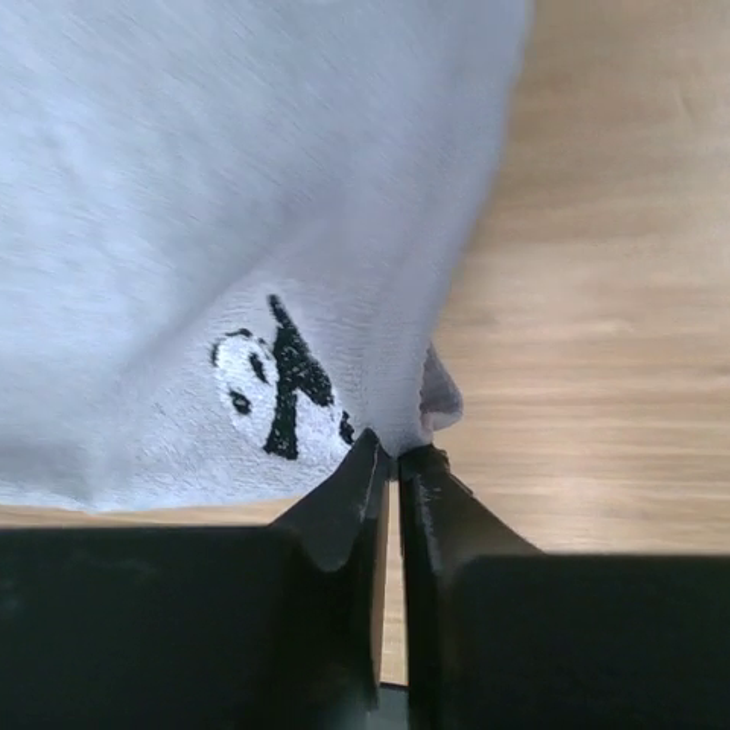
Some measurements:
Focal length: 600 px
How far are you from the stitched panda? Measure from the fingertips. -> 0.087 metres
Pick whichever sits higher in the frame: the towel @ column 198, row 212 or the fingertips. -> the towel @ column 198, row 212
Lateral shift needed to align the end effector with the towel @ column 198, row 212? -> left 0.069 metres
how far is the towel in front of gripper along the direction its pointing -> 0.089 metres
